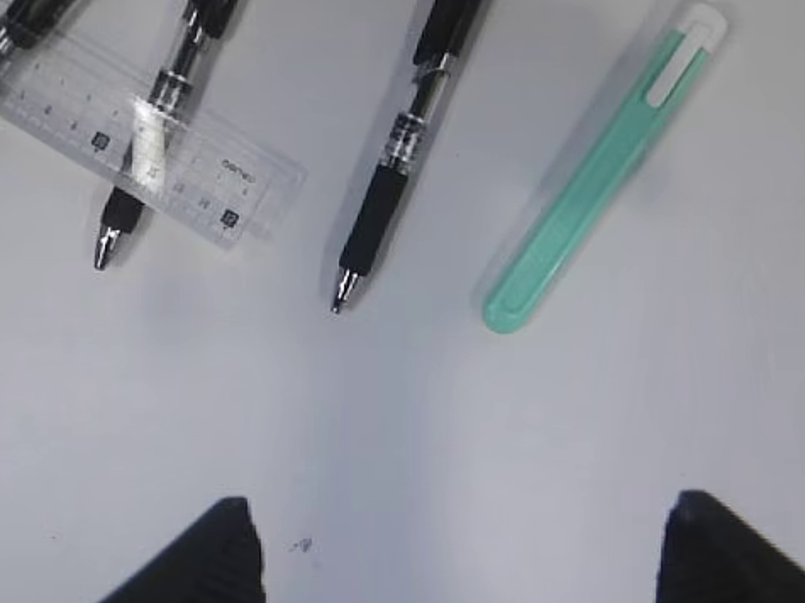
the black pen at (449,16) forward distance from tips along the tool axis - 20 cm
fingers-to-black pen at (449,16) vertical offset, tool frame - Up 6 cm
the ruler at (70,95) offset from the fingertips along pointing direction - 20 cm
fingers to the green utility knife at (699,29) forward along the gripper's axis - 19 cm
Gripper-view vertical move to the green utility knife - Up
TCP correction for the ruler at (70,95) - Left 13 cm / up 3 cm
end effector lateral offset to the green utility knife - Right 8 cm
